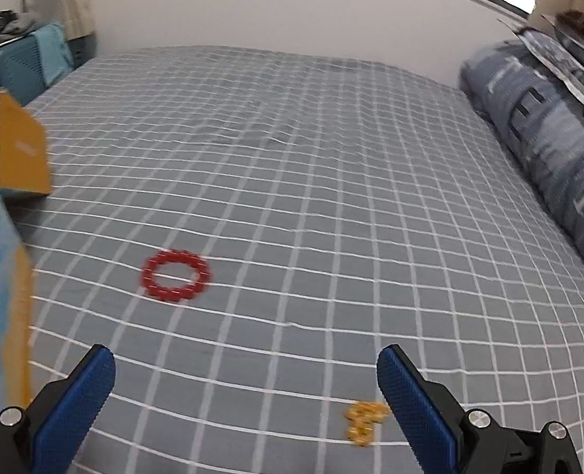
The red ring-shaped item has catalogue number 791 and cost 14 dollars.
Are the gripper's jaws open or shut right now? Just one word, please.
Open
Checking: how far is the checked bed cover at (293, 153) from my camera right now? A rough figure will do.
About 593 mm
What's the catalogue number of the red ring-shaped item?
The catalogue number of the red ring-shaped item is 791.
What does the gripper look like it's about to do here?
It seems to be getting ready to pick up a small item from the cloth surface.
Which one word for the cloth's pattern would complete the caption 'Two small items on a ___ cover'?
Checked
